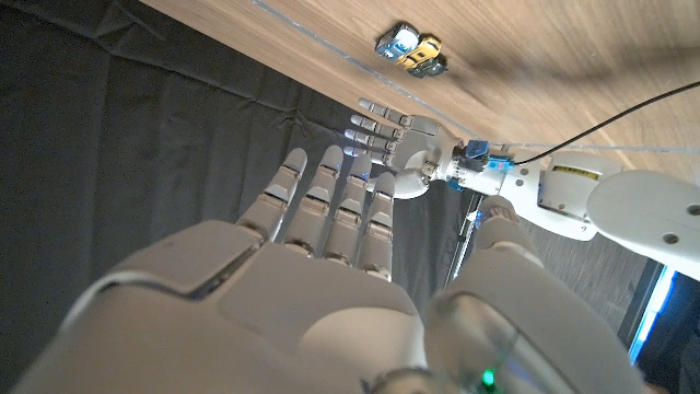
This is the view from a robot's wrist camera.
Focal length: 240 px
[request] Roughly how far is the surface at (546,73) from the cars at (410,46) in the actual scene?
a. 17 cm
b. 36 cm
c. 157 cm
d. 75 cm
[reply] a
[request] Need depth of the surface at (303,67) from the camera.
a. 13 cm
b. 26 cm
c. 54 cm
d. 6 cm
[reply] c
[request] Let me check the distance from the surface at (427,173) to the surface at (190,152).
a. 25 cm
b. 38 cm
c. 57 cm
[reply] c
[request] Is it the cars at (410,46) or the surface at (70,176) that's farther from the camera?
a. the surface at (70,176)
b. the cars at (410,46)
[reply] a
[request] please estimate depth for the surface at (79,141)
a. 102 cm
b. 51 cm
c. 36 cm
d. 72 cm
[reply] b
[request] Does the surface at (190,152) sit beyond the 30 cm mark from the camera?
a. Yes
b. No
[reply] a
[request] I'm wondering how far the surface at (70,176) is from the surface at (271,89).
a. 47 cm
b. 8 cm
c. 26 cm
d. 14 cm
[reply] a
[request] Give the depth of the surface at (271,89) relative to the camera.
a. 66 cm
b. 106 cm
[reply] a
